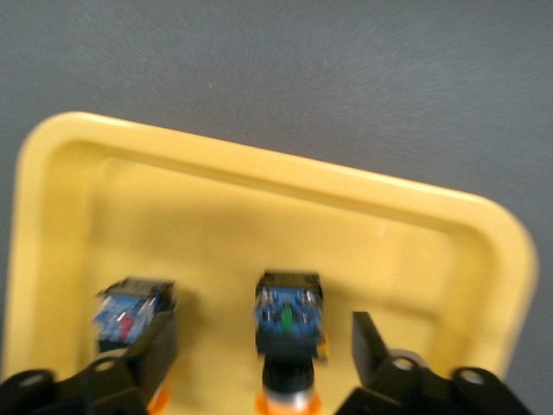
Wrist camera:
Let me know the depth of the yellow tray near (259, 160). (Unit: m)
roughly 0.169 m
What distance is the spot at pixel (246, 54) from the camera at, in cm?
roughly 18.9 cm
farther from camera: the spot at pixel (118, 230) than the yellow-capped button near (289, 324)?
yes
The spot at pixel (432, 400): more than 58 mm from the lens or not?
yes
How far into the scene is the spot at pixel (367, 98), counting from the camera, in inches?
roughly 7.3 in
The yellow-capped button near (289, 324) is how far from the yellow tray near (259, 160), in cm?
roughly 8.4 cm
